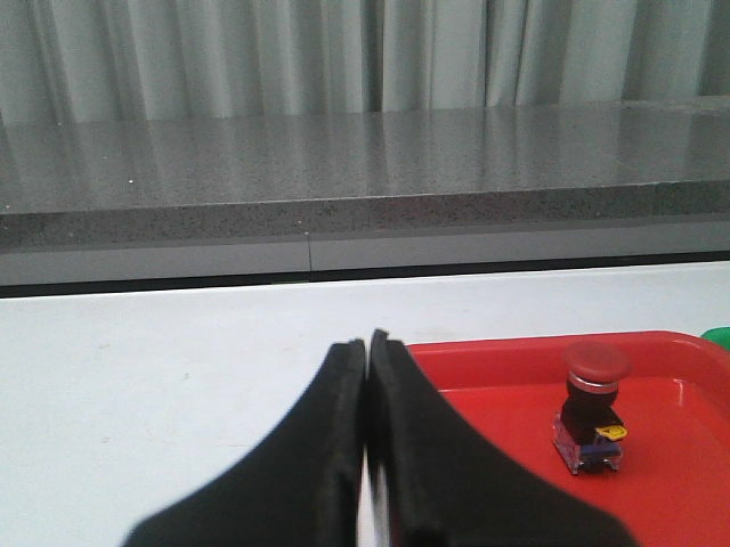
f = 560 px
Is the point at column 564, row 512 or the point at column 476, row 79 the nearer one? the point at column 564, row 512
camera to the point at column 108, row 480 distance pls 14.7 inches
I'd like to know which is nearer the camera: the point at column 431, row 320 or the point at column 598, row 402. the point at column 598, row 402
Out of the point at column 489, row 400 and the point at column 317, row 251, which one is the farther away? the point at column 317, row 251
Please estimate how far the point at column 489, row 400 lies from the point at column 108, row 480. 10.7 inches
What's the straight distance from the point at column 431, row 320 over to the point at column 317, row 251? 6.5 inches
